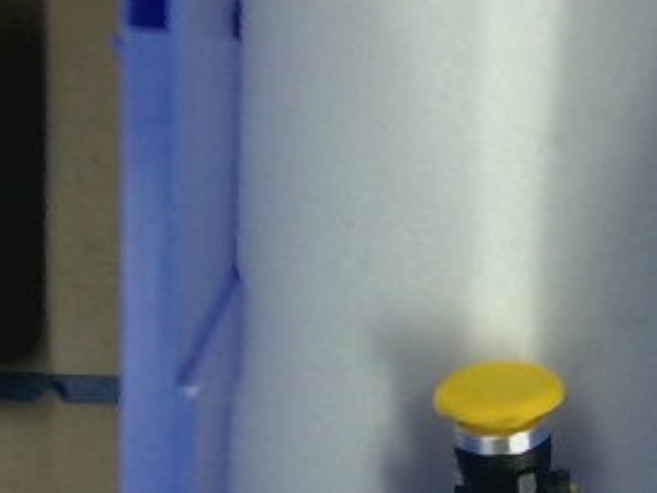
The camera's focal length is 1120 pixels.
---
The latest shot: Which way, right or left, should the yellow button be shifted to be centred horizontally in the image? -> Left.
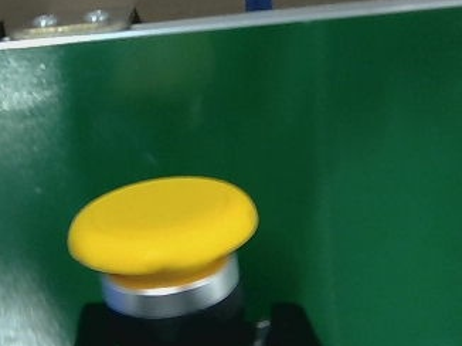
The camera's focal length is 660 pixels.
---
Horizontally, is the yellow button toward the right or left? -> Left.
